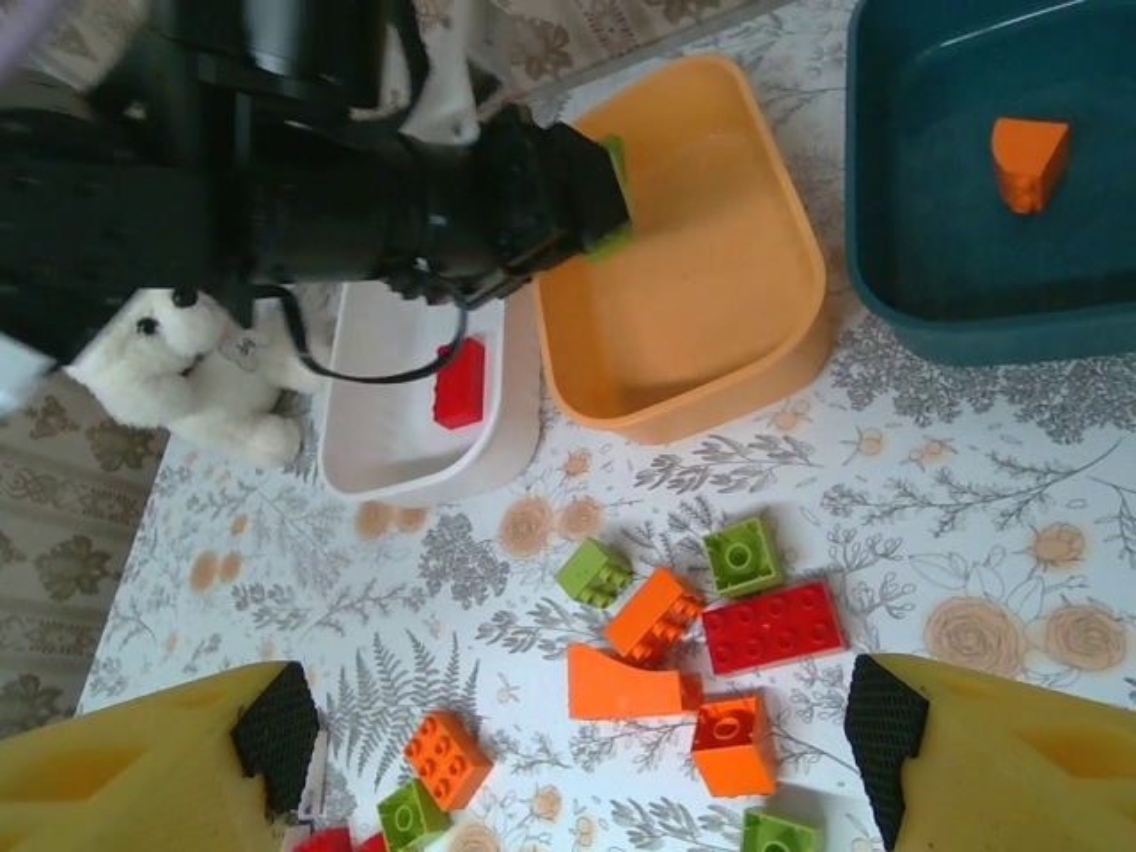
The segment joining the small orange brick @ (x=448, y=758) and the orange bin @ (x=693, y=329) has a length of 0.298 m.
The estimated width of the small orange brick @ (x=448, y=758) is 0.036 m.
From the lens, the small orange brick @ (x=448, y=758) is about 0.400 m away.
